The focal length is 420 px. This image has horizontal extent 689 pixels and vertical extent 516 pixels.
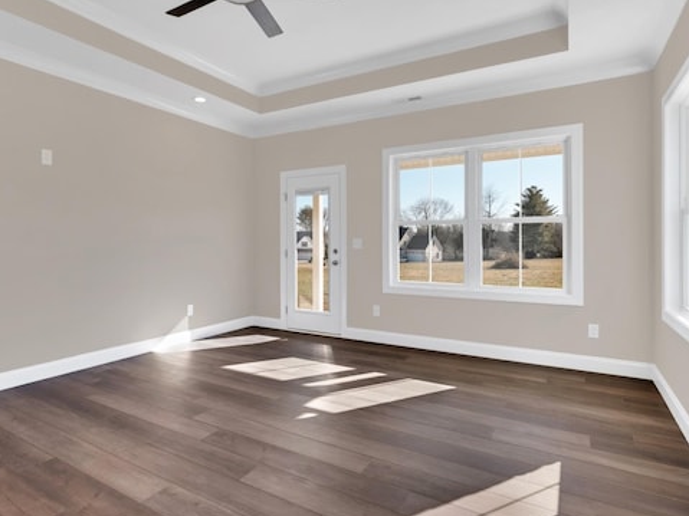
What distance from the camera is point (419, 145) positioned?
15.7 feet

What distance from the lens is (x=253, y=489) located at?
2000 millimetres

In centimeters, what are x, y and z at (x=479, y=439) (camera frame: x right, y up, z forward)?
(80, -110, 266)

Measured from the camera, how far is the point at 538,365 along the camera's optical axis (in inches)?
168

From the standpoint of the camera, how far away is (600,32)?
133 inches

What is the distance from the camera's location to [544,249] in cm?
437

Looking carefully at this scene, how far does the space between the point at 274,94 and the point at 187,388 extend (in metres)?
3.45

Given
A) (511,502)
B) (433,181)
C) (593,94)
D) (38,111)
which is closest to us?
(511,502)

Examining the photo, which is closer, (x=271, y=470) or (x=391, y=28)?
(x=271, y=470)

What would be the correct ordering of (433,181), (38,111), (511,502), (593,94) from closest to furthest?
(511,502) → (38,111) → (593,94) → (433,181)

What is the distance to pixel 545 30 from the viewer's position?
3.68 metres

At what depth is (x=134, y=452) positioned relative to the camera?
229cm

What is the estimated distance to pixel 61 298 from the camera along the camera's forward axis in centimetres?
353

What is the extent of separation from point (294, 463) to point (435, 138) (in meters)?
3.66

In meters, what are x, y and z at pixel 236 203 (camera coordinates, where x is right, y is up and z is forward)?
(-1.47, 0.74, 5.55)

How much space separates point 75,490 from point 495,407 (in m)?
2.68

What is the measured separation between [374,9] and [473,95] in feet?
5.15

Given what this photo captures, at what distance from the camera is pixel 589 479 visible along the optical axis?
2.27 m

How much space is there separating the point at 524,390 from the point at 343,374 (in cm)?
147

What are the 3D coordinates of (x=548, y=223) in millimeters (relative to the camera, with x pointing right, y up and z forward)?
(1956, 337, 4336)

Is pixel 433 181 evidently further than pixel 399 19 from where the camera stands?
Yes

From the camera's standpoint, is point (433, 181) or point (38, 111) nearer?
point (38, 111)

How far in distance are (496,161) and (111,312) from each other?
4204 millimetres
